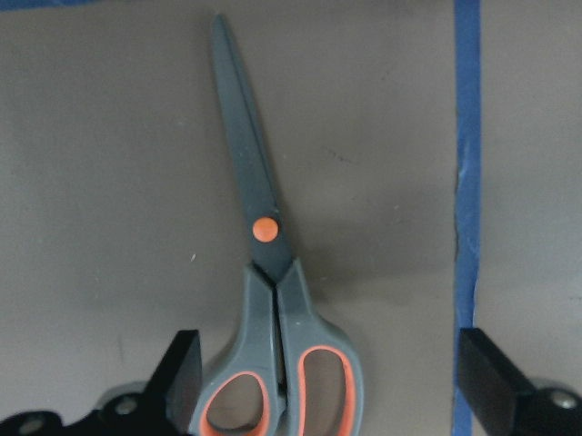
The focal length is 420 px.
Left or right: where is the scissors at pixel (277, 304) relative to the jaws?
Answer: From what I can see, left.
To aim at the handle at pixel (306, 333), where should the TCP go, across and up or down?
Answer: 7 millimetres to the left and 8 millimetres up.
For the scissors at pixel (277, 304), give the up-or-down offset from the gripper's boresight in the wrist image.
Answer: A correction of 20 millimetres up.
How far ahead along the tool axis is the handle at pixel (306, 333) from the TCP?
Answer: Estimated 15 millimetres.
Along the approach axis only, how far from the fingertips to the scissors at pixel (277, 304)?
Answer: The scissors at pixel (277, 304): 16 millimetres.
